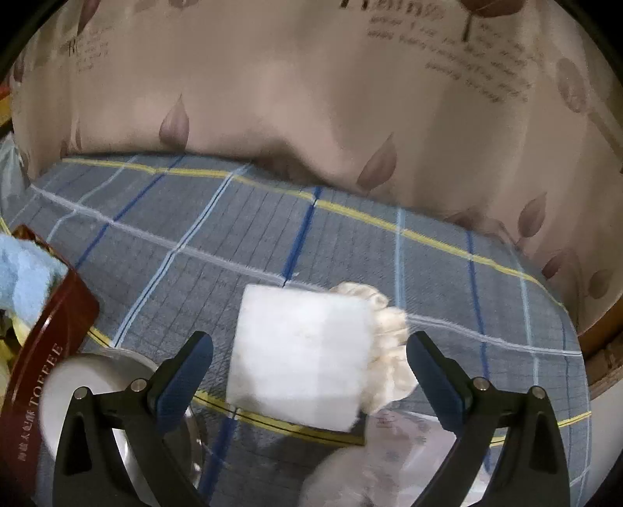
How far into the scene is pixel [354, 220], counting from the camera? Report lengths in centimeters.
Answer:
Approx. 26 cm.
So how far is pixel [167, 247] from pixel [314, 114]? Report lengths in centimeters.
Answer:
Approx. 20 cm.
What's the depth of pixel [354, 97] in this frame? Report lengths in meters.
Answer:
Approx. 0.20 m.
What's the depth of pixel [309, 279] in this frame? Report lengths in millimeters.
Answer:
Approx. 200 mm.
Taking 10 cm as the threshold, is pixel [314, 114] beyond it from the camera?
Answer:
Yes.
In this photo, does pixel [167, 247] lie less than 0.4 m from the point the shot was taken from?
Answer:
Yes.
